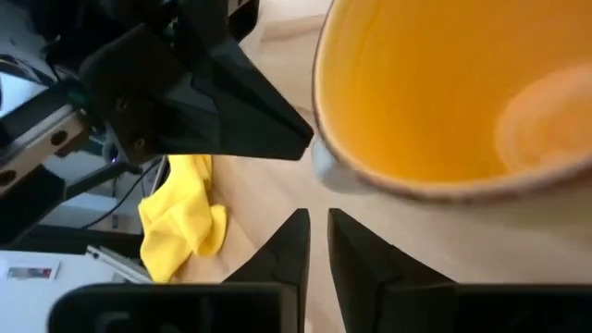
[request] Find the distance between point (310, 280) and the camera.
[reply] 22.1 centimetres
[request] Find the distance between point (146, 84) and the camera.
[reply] 11.1 centimetres
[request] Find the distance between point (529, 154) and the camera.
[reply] 13.0 centimetres
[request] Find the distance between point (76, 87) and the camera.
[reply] 10.9 centimetres
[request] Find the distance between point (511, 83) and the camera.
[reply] 13.5 centimetres
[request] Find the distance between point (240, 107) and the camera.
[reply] 12.6 centimetres
